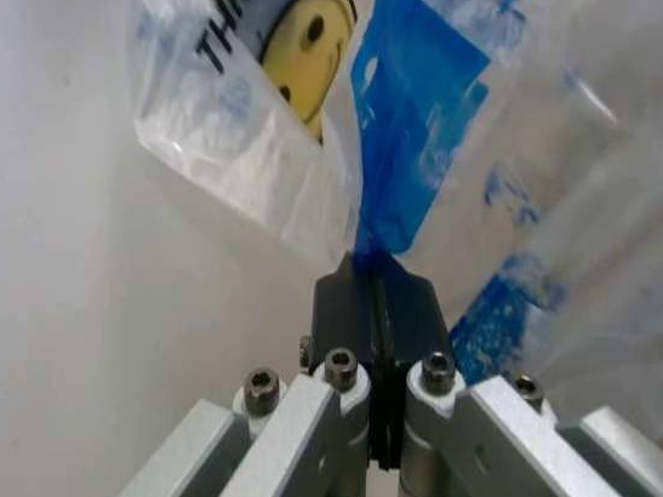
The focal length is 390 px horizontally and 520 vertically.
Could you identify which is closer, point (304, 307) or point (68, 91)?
point (68, 91)

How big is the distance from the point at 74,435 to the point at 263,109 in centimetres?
25.4

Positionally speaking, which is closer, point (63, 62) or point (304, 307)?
point (63, 62)

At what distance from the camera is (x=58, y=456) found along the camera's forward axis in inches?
12.54

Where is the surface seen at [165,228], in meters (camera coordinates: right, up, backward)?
(-0.142, 0.013, -0.340)

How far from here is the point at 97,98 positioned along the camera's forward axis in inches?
12.22

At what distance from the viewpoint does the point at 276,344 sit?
0.394m

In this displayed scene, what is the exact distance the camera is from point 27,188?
0.295 meters

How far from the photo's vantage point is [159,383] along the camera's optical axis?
1.142 ft

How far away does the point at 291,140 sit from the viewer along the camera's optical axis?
32.8cm

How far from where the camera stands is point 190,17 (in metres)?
0.300

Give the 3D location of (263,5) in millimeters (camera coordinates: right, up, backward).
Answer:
(-58, 157, -345)

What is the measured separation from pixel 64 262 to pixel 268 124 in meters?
0.180

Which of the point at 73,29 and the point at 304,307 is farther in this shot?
the point at 304,307

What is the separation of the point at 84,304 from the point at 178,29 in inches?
7.06

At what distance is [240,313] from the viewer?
1.230 feet

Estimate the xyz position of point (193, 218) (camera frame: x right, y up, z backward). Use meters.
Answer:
(-0.121, 0.019, -0.349)

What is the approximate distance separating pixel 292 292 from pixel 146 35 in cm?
20.7

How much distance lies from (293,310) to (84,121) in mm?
216

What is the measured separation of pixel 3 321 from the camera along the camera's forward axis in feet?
0.969

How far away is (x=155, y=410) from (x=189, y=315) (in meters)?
0.069
